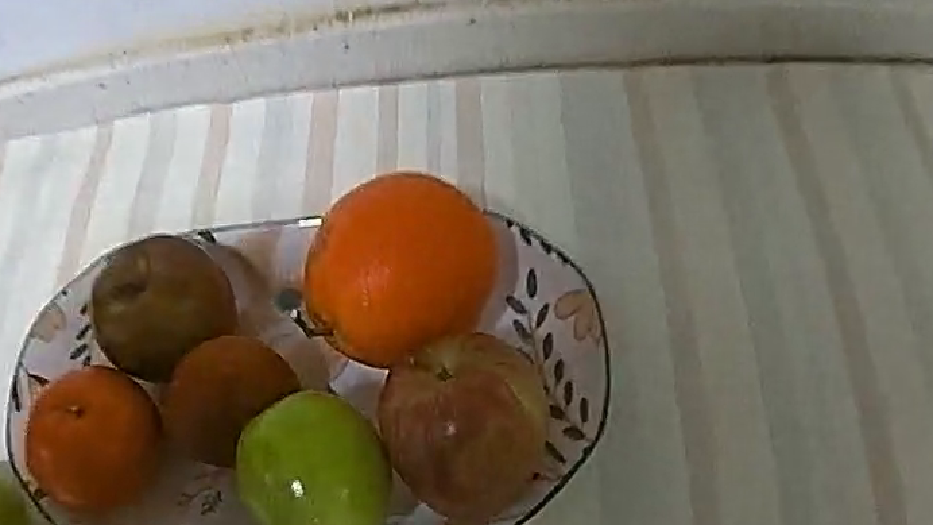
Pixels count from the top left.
What's the actual width across the red-yellow apple (centimeters)? 6.2 centimeters
Of the patterned plate and the red-yellow apple, which has the smaller depth? the red-yellow apple
